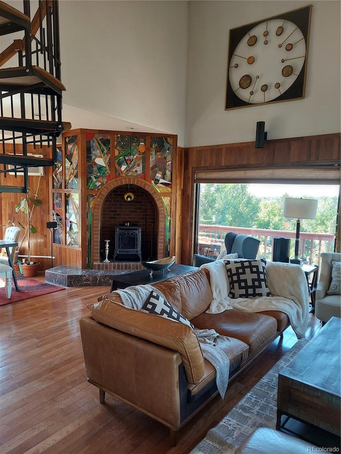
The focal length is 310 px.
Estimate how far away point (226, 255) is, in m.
4.113
